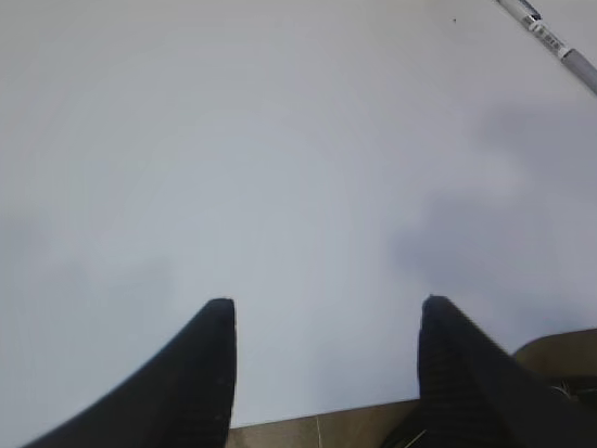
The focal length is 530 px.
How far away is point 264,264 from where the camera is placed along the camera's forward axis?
35.9 centimetres

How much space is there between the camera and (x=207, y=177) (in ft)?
1.241

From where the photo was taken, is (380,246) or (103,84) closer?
(380,246)

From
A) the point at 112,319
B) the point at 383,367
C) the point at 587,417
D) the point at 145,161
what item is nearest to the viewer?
the point at 587,417

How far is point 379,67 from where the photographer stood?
1.271 feet

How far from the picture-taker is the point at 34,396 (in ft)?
1.157

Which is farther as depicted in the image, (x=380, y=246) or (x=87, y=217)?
(x=87, y=217)

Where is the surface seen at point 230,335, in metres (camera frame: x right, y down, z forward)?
(-0.014, 0.023, 0.112)

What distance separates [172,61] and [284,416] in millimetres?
266

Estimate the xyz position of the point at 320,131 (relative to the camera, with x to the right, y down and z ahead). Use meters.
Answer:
(0.016, -0.066, 0.379)

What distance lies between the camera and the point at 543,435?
0.227 ft

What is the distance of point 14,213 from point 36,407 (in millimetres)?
132

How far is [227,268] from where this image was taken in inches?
14.20

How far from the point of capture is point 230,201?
0.372 meters

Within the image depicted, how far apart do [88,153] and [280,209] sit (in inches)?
5.79

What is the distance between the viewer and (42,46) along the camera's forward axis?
0.418 metres

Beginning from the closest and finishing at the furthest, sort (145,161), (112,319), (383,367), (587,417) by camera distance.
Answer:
(587,417)
(383,367)
(112,319)
(145,161)

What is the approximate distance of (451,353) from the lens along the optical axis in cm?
9.7

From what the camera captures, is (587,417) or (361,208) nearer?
(587,417)

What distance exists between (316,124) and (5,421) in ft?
0.911

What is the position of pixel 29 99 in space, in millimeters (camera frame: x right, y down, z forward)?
(-201, -94, 407)

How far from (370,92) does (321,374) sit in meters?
0.198

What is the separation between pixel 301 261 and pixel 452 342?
0.262 metres
